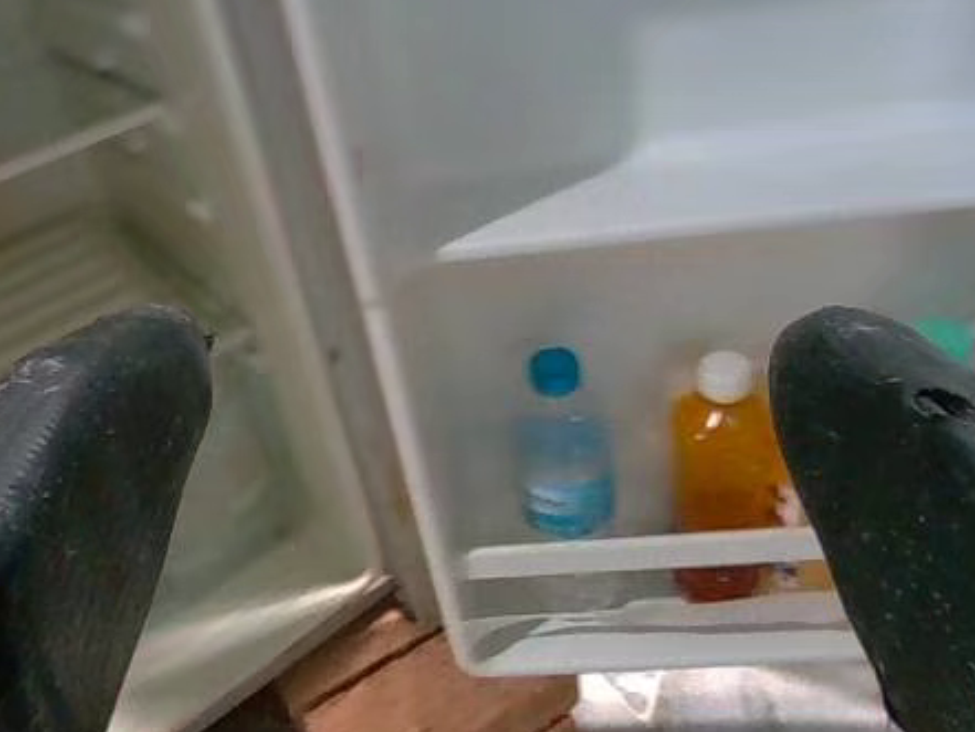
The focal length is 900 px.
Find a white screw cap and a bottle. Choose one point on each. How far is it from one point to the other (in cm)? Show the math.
White screw cap: at (726, 370), depth ≈ 50.8 cm
Bottle: at (562, 441), depth ≈ 53.0 cm
Difference across the image ≈ 9.9 cm
Depth difference = 53.0 - 50.8 = 2.2 cm
Straight-line distance = √(difference across the image² + depth difference²) = √(9.9² + 2.2²) = 10.1 cm
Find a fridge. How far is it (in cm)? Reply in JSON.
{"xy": [421, 76], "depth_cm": 42.8}
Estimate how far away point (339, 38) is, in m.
0.366
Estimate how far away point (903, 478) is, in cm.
7.6
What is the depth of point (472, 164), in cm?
45.3
